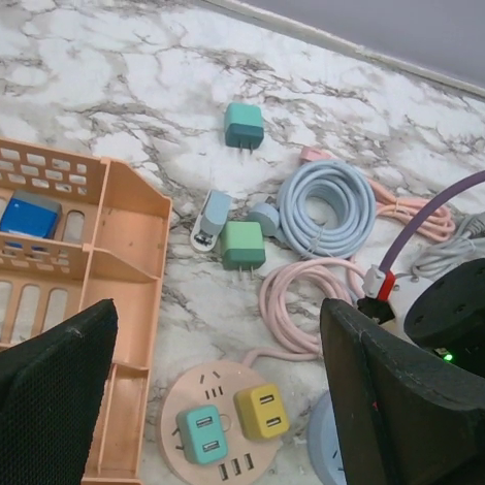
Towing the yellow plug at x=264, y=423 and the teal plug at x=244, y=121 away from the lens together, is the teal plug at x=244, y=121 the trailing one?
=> No
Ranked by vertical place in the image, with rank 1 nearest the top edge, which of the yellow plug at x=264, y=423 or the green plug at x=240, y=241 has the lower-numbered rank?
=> The green plug
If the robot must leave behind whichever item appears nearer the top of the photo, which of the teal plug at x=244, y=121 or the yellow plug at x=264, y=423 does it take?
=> The yellow plug
